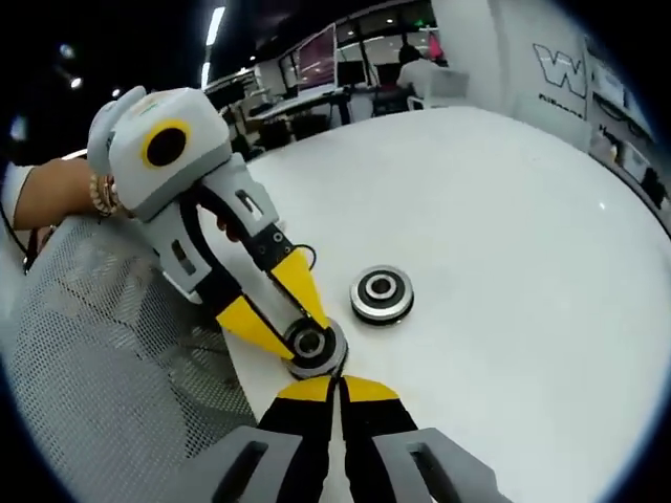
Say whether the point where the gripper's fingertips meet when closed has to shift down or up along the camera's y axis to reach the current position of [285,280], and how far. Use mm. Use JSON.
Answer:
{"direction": "up", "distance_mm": 54}

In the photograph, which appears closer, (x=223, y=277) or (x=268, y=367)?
(x=223, y=277)

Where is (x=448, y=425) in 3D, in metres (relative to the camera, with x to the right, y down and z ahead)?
(0.063, 0.092, 0.092)

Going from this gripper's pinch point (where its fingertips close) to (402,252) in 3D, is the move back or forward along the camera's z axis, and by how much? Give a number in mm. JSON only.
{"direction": "forward", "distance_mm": 62}

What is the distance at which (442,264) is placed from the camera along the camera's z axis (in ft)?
0.555

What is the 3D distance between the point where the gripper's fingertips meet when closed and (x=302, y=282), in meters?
0.058

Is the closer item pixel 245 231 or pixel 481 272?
pixel 245 231

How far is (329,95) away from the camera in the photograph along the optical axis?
1.656 feet

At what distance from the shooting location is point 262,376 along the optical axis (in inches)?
5.36

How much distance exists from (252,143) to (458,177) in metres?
3.773

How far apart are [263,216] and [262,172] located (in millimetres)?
338

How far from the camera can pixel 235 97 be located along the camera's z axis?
2340 mm

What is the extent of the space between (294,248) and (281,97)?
17.419 feet

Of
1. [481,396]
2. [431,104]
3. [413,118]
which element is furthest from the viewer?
[431,104]

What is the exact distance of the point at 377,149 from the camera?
36.5 cm

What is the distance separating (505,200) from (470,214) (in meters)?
0.072

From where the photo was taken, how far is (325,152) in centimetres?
40.1

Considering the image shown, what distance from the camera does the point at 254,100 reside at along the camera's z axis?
291.5 centimetres

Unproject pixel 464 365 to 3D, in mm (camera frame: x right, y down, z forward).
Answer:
(80, 62, 113)

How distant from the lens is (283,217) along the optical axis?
264 millimetres

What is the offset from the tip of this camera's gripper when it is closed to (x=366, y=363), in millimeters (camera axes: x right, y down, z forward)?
(14, 0, 6)

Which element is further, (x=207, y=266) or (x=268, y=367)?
(x=268, y=367)

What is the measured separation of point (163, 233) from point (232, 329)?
70 millimetres

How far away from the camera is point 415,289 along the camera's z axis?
6.29 inches

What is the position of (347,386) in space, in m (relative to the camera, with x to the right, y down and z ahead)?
(0.004, 0.053, 0.087)

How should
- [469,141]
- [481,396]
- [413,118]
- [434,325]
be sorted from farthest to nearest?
1. [413,118]
2. [469,141]
3. [434,325]
4. [481,396]

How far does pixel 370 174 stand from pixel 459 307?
0.228m
